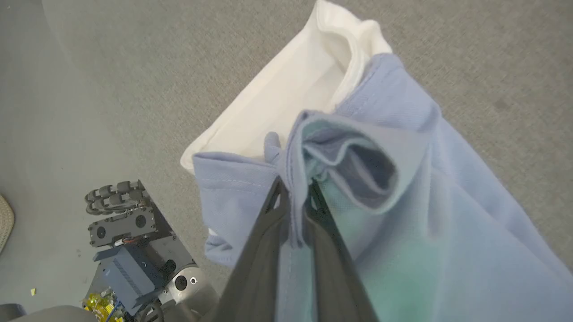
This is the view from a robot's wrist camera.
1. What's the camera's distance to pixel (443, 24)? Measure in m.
0.129
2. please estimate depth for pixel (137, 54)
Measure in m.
0.191
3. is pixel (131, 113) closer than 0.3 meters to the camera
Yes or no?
yes
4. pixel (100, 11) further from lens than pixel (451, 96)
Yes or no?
yes
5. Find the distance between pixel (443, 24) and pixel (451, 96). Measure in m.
0.045
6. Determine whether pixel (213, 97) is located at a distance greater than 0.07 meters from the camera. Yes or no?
yes
